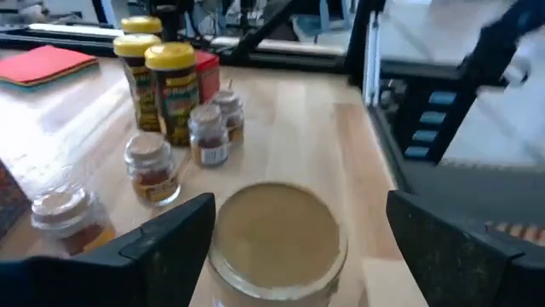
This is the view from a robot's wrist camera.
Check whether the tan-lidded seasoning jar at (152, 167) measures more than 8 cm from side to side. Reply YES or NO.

NO

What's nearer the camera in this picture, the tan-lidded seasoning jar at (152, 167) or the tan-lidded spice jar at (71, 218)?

The tan-lidded spice jar

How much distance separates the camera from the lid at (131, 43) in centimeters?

About 28.3 cm

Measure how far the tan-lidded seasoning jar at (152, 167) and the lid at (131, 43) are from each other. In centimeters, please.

About 14.2 cm

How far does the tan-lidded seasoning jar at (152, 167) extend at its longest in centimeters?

About 6.9 cm

